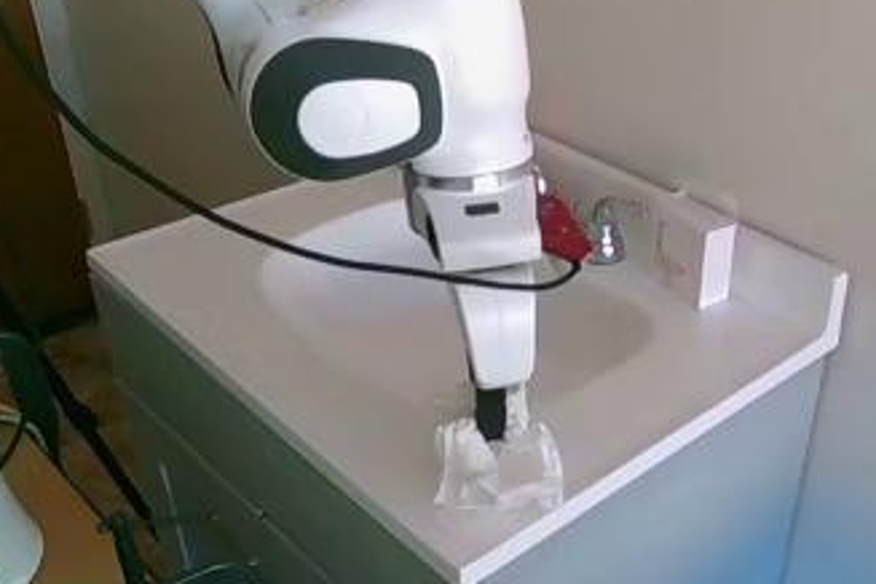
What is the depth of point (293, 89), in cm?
58.7
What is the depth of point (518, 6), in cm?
63.8
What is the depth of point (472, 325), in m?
0.650
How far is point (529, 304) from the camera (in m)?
0.654
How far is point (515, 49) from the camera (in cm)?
64.2
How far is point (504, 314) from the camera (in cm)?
65.3
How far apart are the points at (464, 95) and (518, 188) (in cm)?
7.1
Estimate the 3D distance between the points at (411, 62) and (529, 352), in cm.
18.9
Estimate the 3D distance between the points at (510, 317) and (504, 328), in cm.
0.8
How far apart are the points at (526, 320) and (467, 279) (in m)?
0.044
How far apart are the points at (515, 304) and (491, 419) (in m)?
0.150
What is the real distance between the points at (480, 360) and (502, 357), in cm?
1.4
